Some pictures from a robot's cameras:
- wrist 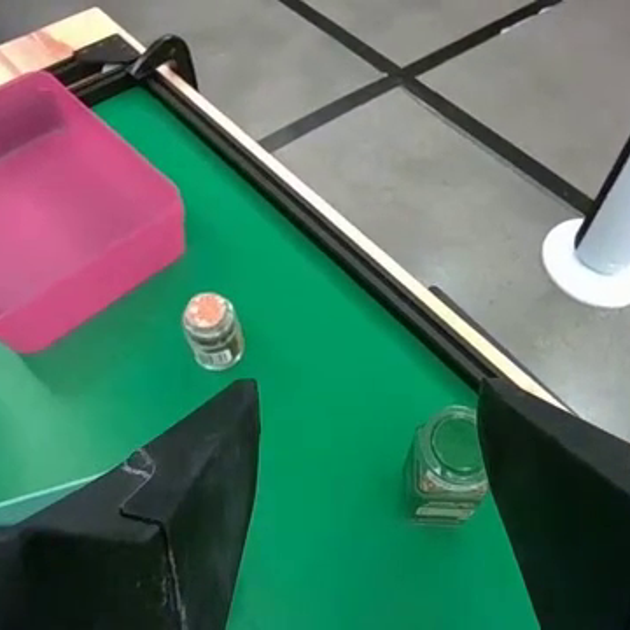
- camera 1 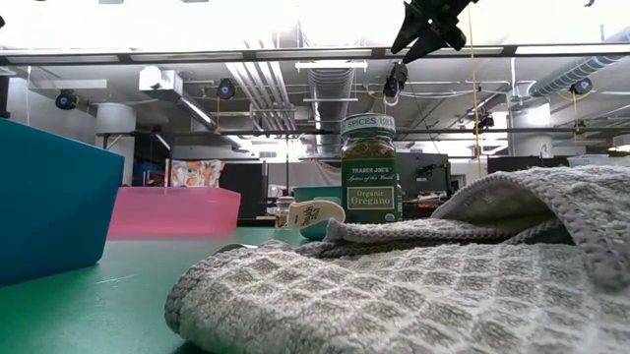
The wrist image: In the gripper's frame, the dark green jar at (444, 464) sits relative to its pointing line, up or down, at 13 centimetres down.
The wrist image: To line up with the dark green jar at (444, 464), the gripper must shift right.
